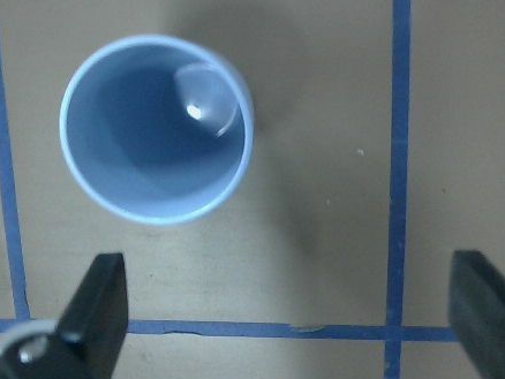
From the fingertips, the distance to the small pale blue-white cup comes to 174 millimeters.
